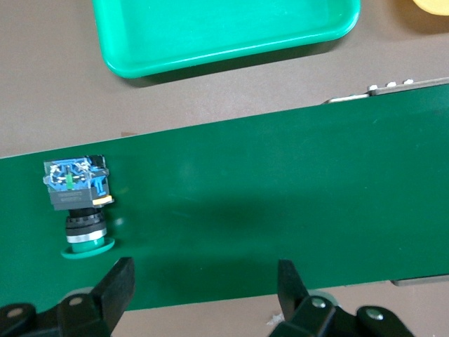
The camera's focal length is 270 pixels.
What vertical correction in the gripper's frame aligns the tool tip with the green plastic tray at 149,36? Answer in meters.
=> up: 0.186 meters
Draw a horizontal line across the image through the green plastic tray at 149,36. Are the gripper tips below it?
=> yes
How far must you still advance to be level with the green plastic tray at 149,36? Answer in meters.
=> 0.149 meters
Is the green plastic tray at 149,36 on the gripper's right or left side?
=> left
